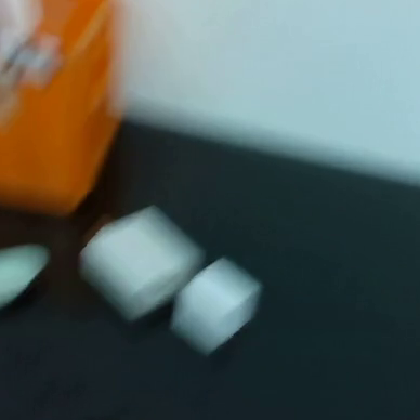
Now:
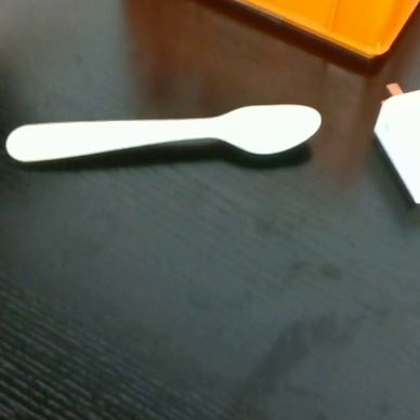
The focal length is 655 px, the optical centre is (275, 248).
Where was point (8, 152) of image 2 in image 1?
out of view
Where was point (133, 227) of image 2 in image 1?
out of view
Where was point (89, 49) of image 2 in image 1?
out of view
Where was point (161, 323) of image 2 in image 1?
out of view
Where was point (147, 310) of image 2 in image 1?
out of view
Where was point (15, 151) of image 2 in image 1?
out of view
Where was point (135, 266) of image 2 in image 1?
out of view
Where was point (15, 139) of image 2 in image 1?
out of view
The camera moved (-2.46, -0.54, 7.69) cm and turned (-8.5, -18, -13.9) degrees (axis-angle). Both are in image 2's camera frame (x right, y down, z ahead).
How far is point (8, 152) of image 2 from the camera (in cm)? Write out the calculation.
In image 1: out of view, so can't triangulate
Depth ≈ 33.4 cm
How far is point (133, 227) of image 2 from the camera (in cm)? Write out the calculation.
In image 1: out of view, so can't triangulate
Depth ≈ 31.8 cm
